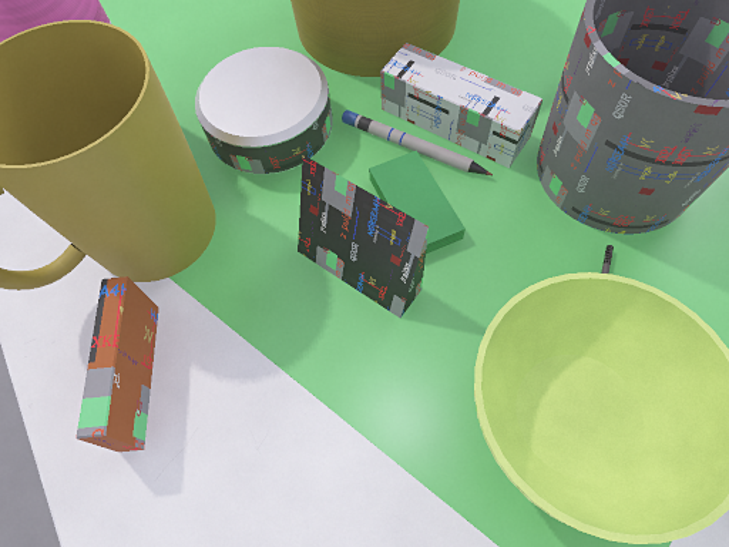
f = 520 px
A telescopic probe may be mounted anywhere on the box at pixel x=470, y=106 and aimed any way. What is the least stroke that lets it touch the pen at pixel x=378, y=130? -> About 0.4 inches.
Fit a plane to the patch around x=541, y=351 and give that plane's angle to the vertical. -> About 50°.
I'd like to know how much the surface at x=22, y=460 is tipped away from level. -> About 0°.
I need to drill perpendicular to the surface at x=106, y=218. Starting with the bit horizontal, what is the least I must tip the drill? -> About 3°.
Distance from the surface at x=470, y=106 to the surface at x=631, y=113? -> About 4.0 inches.
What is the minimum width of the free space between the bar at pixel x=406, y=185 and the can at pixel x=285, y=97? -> About 1.5 inches.
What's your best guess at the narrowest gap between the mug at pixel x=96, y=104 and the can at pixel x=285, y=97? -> About 0.8 inches.
